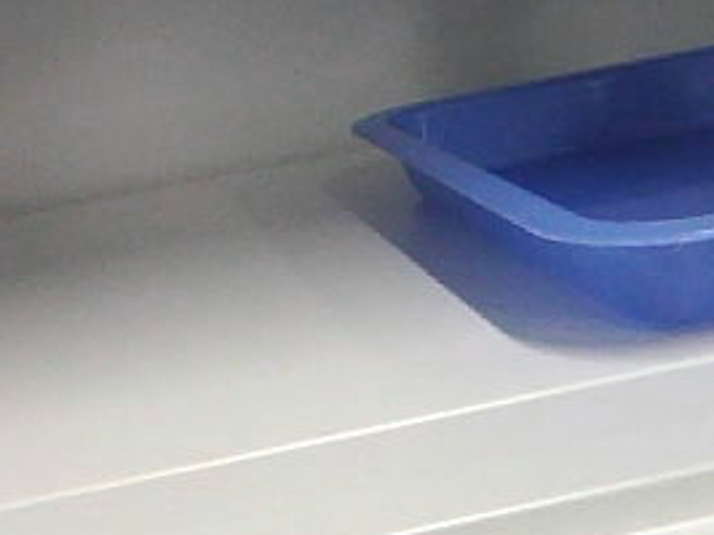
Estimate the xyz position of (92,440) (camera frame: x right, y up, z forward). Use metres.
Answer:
(-0.067, -0.044, 0.329)

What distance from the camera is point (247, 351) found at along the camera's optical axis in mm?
379

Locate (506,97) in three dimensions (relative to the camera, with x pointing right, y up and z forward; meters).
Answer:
(0.061, 0.070, 0.556)

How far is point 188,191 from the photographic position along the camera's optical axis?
2.029 ft

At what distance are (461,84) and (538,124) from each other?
0.117 metres

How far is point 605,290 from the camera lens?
0.339 metres

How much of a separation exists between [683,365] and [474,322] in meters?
0.069

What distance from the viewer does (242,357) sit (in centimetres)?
37.7

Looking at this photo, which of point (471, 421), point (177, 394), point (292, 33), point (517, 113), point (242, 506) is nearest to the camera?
point (242, 506)

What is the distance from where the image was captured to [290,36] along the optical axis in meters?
0.642

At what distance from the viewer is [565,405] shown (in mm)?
309

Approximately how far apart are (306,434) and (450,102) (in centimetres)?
26.8

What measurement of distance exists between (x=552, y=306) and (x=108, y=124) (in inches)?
12.44

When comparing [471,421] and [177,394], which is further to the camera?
[177,394]

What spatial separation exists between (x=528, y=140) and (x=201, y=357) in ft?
0.726

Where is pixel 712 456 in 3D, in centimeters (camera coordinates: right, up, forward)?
(7.2, -3.9, 27.5)

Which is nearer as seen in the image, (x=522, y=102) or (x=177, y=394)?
(x=177, y=394)

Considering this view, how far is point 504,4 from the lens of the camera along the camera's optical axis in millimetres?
665

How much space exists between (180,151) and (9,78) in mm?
87

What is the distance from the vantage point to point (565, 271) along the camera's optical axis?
1.143 feet

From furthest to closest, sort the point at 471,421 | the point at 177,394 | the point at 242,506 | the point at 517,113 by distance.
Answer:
the point at 517,113 > the point at 177,394 > the point at 471,421 > the point at 242,506

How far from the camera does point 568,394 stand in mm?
316

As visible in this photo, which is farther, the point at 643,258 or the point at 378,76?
the point at 378,76
